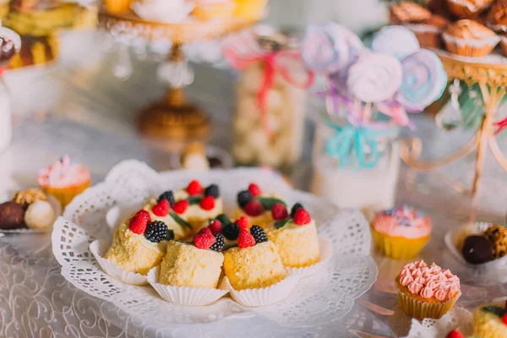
The white cupcake liner near column 184, row 291 or the spot at column 342, row 59: which one is nearer the camera?

white cupcake liner near column 184, row 291

what's the real distance the blue ribbon bow near column 356, row 144 to the white cupcake liner near column 184, row 291
In centimetres, please. No need to be exact. Just the number.

28

Range to the mini cake with berries near column 187, row 208, in centimetres? No need to be exact. Just the number.

86

Please compare the spot at column 401, row 196 and the spot at column 258, row 205 and say which is nearer to the camera.

spot at column 258, row 205

Need depth of the blue ribbon bow near column 356, row 144 from the camera. In centimetres, please. No need to be exact. Just the number.

94

From the camera, how far is the glass jar near column 268, row 123, in centimetres? No need to be exact. Just the number.

107

